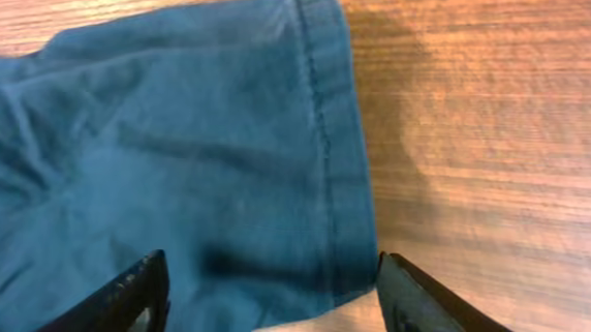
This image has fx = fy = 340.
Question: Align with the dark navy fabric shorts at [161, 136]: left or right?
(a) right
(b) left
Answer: (b)

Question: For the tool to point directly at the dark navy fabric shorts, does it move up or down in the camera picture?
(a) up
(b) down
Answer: (a)

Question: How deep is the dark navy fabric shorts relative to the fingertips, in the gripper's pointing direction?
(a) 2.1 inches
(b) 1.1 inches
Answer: (a)

